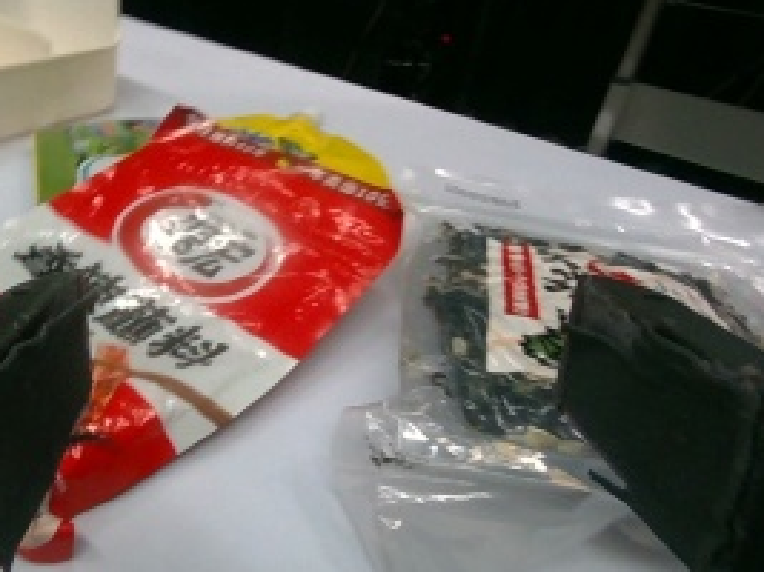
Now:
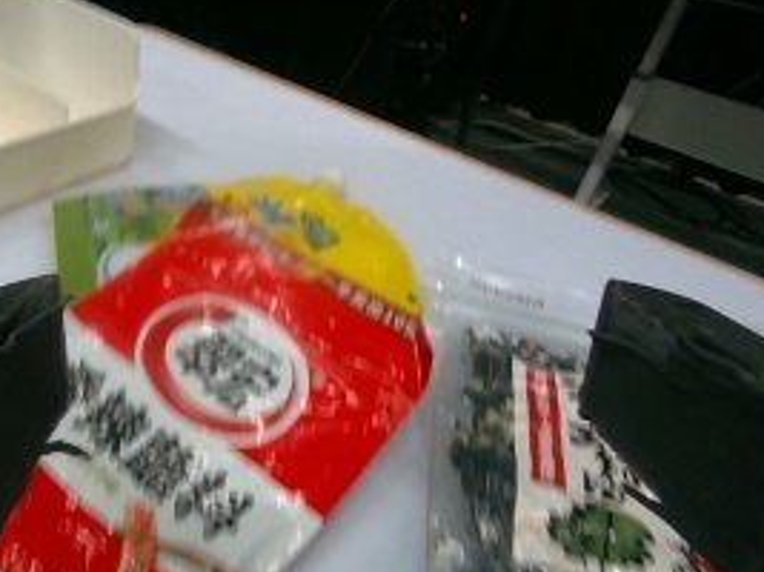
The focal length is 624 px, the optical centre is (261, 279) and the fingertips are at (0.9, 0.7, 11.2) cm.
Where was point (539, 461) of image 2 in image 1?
[513, 301]
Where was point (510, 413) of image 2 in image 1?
[484, 271]
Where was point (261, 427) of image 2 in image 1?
[236, 288]
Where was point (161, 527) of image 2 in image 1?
[133, 361]
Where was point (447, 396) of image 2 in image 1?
[422, 262]
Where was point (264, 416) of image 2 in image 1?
[239, 279]
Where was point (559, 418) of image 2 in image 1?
[533, 274]
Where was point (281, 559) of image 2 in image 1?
[254, 391]
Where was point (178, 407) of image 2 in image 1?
[154, 275]
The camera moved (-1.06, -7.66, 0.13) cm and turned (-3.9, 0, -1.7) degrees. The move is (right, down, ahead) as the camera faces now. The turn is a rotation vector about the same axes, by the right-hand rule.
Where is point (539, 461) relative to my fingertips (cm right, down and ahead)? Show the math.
Same point in image 1: (513, 301)
Lens distortion: small
With the camera's turn undone = (513, 301) rotated by (3.9, 0, 1.7) degrees = (513, 266)
Shift in y = 266 - 461 = -195 px
Pixels from centre = 266 - 279 = -13 px
Depth = (focal length * move down - pixels from centre * move ahead) / shift = (624 * (-7.66) - (-13) * 0.13) / (-195) = (-4779.84 - (-1.69)) / (-195) = -4778.15 / (-195) = 24.5 cm
Right of the camera = (x - centre x) * depth / focal length = (539 - 261) * 24.5 / 624 = 10.9 cm
Down from the camera = (y - centre y) * depth / focal length = (461 - 279) * 24.5 / 624 = 7.1 cm
Offset = (right, down, depth) - fingertips = (10.9, 7.1, 24.5) - (0.9, 0.7, 11.2) = (10.0, 6.4, 13.3) cm
Between the fingers? no
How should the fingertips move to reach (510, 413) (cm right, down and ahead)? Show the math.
Same point in image 1: (484, 271)
Lens distortion: small
With the camera's turn undone = (484, 271) rotated by (3.9, 0, 1.7) degrees = (485, 235)
Shift in y = 235 - 413 = -178 px
Pixels from centre = 235 - 279 = -44 px
Depth = (focal length * move down - pixels from centre * move ahead) / shift = (624 * (-7.66) - (-44) * 0.13) / (-178) = (-4779.84 - (-5.72)) / (-178) = -4774.12 / (-178) = 26.8 cm
Right of the camera = (x - centre x) * depth / focal length = (510 - 261) * 26.8 / 624 = 10.7 cm
Down from the camera = (y - centre y) * depth / focal length = (413 - 279) * 26.8 / 624 = 5.8 cm
Offset = (right, down, depth) - fingertips = (10.7, 5.8, 26.8) - (0.9, 0.7, 11.2) = (9.8, 5.1, 15.6) cm
Between the fingers? no
